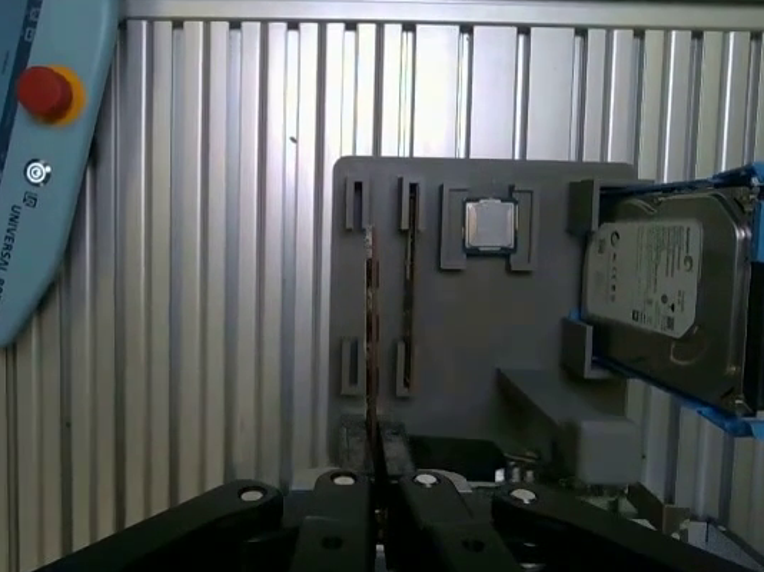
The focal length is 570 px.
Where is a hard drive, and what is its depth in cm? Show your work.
Pixel: (680, 298)
Endpoints: (679, 394), (688, 187)
Size in pixels = √((688 - 679)² + (394 - 187)²) = 207 px
Actual size ≈ 10.3 cm
Distance from the camera = focal length · actual size / size in pixels = 570 · 10.3 / 207 = 28.4 cm
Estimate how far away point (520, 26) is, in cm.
38.6
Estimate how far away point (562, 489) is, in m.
0.33
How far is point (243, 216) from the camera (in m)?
0.39
